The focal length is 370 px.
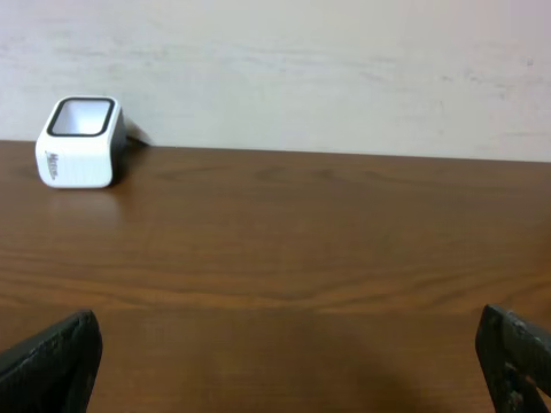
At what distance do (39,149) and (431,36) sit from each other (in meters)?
0.54

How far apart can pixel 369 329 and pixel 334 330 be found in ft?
0.10

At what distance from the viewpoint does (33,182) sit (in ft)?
1.59

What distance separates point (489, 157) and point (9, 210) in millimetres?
700

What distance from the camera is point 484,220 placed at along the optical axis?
0.46 meters

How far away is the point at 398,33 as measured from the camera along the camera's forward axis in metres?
0.52

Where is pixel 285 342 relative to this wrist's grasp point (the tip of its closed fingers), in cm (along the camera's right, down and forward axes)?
(0.6, 7.2, 19.8)

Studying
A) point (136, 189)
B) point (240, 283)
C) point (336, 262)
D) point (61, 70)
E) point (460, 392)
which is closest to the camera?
point (460, 392)

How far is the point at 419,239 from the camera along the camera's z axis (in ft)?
1.38

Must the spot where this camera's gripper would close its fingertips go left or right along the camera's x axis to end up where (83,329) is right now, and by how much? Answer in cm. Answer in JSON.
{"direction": "left", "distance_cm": 4.9}

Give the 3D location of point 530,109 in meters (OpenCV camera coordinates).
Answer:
(0.406, -0.154, 0.578)

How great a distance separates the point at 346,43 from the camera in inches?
20.79

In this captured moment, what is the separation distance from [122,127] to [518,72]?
1.939 feet

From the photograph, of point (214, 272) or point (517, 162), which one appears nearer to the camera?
point (214, 272)

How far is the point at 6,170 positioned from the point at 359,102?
0.52 metres

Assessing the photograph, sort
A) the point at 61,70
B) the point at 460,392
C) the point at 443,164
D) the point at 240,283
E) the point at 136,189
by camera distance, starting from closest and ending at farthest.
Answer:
the point at 460,392, the point at 240,283, the point at 136,189, the point at 61,70, the point at 443,164

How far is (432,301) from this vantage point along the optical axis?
33.8 centimetres

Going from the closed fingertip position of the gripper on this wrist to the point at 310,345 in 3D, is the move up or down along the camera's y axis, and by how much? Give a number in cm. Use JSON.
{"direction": "down", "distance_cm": 7.4}

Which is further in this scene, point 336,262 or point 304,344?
point 336,262

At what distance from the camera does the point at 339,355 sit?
28.4cm

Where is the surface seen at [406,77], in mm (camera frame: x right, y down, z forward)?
(198, -194, 552)

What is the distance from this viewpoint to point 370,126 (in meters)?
0.59

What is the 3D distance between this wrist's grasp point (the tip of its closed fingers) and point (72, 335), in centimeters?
5.0

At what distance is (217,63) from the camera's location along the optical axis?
0.54 m

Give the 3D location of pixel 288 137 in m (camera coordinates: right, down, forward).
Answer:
(0.022, -0.112, 0.601)

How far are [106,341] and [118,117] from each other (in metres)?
0.32

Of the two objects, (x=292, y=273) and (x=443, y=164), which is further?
(x=443, y=164)
